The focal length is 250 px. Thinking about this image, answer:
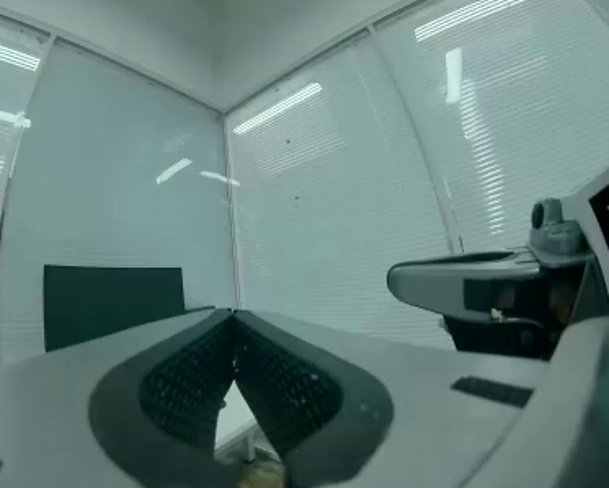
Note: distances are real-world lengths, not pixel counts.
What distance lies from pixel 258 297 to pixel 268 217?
18.53 inches

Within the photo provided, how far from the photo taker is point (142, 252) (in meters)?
0.985

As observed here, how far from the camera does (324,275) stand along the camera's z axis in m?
1.270

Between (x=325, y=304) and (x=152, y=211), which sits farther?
(x=325, y=304)

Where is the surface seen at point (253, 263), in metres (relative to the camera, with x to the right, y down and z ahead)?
(-0.295, 0.122, 1.463)

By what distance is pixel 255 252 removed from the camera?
1.456 meters

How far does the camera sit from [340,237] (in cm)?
123.5

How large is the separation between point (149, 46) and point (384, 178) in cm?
160.4

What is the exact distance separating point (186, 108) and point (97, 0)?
0.935 meters

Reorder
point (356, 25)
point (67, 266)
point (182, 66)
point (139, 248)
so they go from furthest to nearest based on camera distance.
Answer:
point (182, 66) > point (356, 25) > point (139, 248) > point (67, 266)

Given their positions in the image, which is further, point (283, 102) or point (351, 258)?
point (283, 102)

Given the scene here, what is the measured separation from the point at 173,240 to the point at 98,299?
21.66 inches

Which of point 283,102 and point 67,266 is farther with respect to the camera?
point 283,102

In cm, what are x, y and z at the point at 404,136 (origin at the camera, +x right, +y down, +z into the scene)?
(48.3, -47.4, 108.9)

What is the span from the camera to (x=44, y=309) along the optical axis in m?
0.461

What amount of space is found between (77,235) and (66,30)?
109.2cm

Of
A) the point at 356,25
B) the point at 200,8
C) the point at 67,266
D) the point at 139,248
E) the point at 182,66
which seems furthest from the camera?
the point at 200,8

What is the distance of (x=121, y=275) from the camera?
2.416ft

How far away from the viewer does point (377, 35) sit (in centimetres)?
108.7

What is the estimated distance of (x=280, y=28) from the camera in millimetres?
1364

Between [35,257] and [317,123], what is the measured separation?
58.13 inches

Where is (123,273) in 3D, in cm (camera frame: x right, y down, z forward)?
(-63.9, 13.6, 74.4)

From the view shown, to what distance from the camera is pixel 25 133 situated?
494 millimetres
